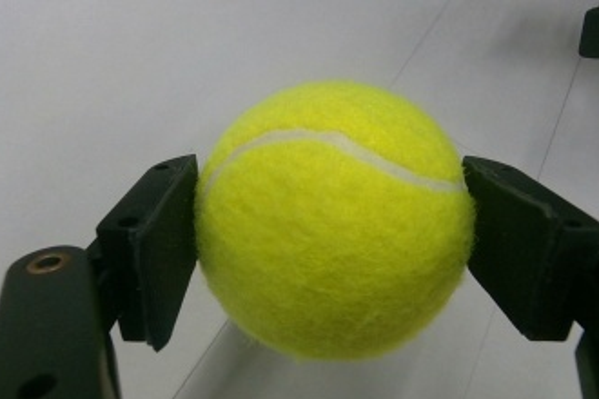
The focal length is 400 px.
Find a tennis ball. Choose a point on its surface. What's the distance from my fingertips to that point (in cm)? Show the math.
Where the fingertips would meet: at (320, 200), depth ≈ 10.8 cm
Tennis ball: at (336, 204), depth ≈ 7.9 cm
Ahead = object depth − fingertip depth = 7.9 − 10.8 = -2.9 cm
Right of the fingertips ≈ 0.2 cm
Down from the fingertips ≈ 0.2 cm
Straight-line distance = √(ahead² + right² + down²) = √((-2.9)² + 0.2² + 0.2²) = 2.9 cm
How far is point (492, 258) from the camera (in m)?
0.093
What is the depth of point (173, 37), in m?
0.213
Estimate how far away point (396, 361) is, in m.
0.152
